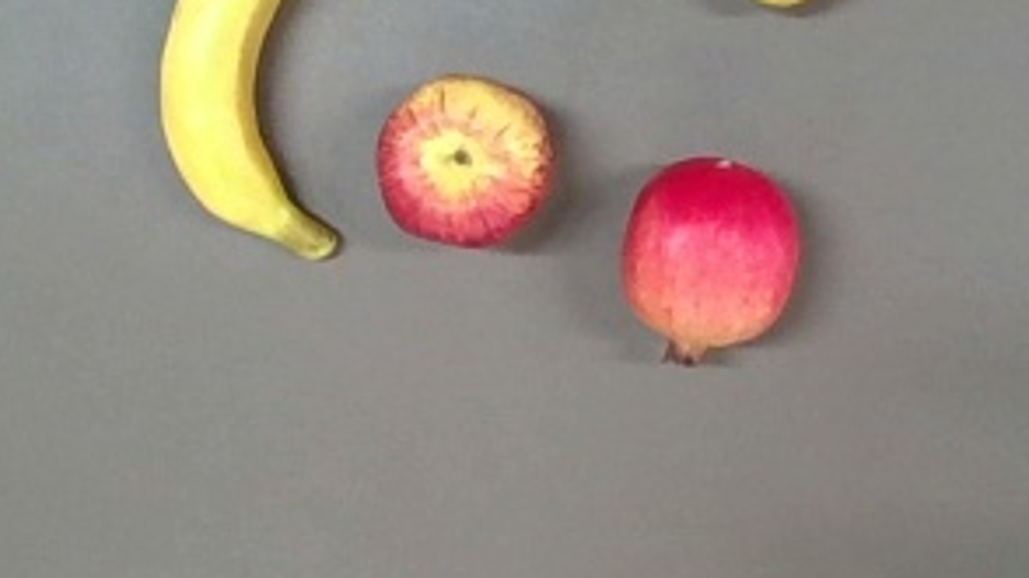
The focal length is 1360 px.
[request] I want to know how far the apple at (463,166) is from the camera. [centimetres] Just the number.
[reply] 55.0
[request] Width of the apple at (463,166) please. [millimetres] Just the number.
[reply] 71
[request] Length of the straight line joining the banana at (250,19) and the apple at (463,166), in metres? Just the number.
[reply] 0.119
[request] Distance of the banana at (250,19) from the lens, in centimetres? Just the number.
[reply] 57.7
